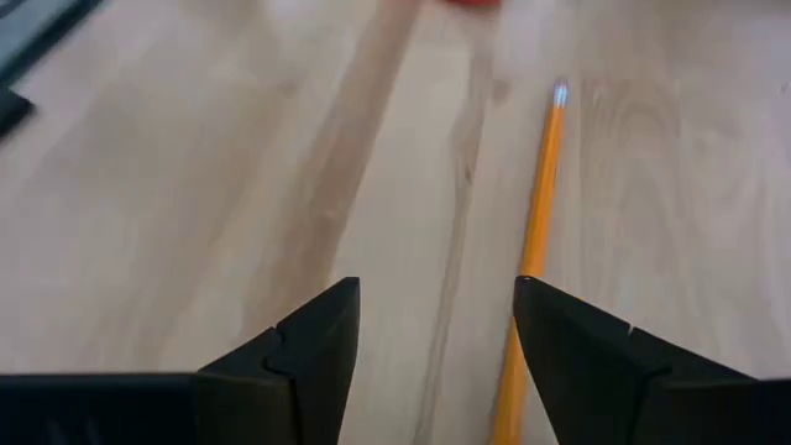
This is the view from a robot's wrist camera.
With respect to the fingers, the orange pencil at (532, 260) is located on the right.
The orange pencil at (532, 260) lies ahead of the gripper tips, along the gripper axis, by 4 centimeters.
